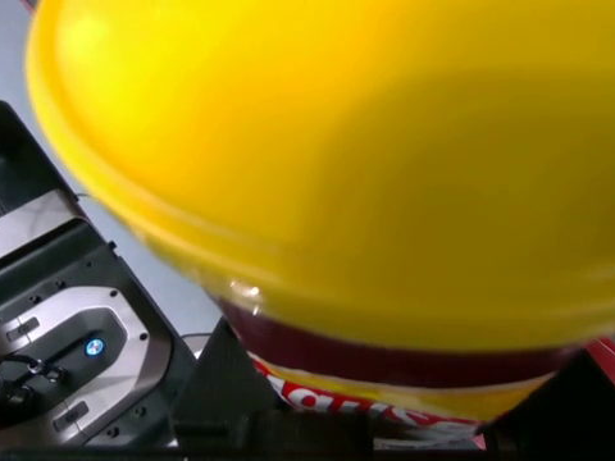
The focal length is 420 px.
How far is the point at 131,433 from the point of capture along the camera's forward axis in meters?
0.385

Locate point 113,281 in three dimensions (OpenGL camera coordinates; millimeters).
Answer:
(-200, -53, -454)

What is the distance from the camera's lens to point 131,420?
38.9 centimetres

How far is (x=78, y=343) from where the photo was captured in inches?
17.04

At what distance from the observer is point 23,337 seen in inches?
16.64

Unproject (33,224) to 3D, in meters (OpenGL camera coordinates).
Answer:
(-0.294, 0.006, -0.480)

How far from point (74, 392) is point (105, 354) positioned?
39mm

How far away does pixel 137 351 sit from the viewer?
41.1 cm

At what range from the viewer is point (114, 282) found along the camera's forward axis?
17.83 inches

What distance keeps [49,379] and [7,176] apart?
248 mm

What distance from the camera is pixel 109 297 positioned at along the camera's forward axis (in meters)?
0.438

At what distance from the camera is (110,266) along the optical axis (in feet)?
1.526

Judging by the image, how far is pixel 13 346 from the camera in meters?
0.417

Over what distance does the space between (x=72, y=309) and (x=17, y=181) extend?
0.181 meters

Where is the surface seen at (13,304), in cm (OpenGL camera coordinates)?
(-29.7, -7.5, -45.3)

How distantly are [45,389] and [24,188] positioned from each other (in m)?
0.231

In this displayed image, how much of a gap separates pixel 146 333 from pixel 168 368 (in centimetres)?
4.0
